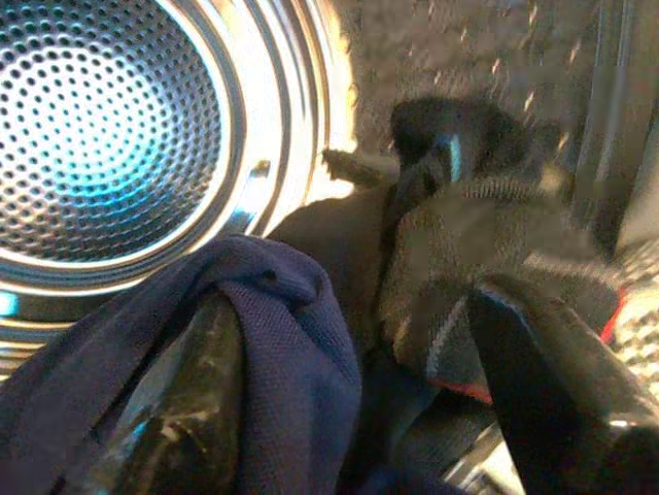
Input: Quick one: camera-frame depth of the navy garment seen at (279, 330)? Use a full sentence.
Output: The navy garment seen at (279, 330) is at a depth of 82 mm.
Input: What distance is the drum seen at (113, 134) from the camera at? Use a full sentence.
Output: The drum seen at (113, 134) appears at a camera distance of 462 mm.
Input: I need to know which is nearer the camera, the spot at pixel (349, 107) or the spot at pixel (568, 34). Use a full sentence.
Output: Between the spot at pixel (568, 34) and the spot at pixel (349, 107), the nearer to the camera turns out to be the spot at pixel (568, 34).
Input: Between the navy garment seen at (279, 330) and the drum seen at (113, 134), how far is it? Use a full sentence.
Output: The drum seen at (113, 134) and the navy garment seen at (279, 330) are 468 mm apart.
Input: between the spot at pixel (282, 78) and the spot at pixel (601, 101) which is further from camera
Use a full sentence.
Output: Between the spot at pixel (282, 78) and the spot at pixel (601, 101), the one lying at greater depth is the spot at pixel (282, 78).
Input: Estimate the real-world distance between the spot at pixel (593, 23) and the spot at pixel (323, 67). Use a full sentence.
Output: A straight line from the spot at pixel (593, 23) to the spot at pixel (323, 67) would be 303 mm long.
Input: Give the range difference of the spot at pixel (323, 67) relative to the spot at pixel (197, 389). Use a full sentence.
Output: The spot at pixel (323, 67) sits deeper in the scene than the spot at pixel (197, 389), by 437 mm.
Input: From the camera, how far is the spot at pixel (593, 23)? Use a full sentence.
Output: The depth of the spot at pixel (593, 23) is 261 mm.
